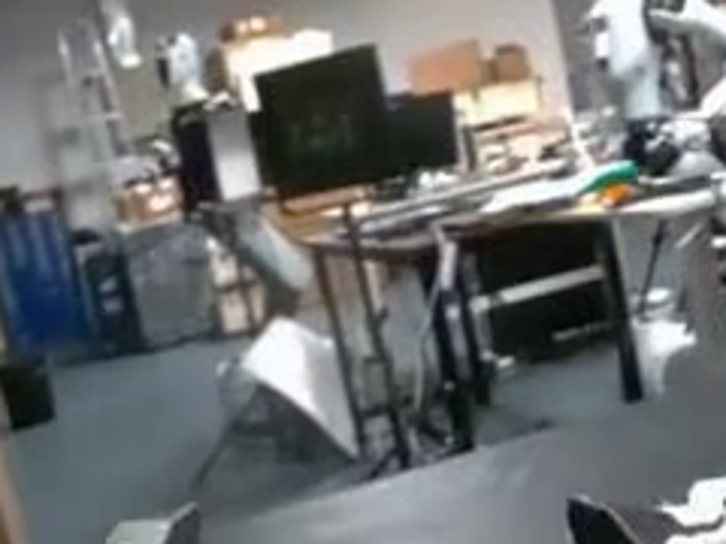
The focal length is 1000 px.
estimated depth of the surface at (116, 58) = 25.3 ft
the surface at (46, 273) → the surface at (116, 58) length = 5.8 ft
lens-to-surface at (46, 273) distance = 25.8 ft
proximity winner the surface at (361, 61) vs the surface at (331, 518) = The surface at (331, 518)
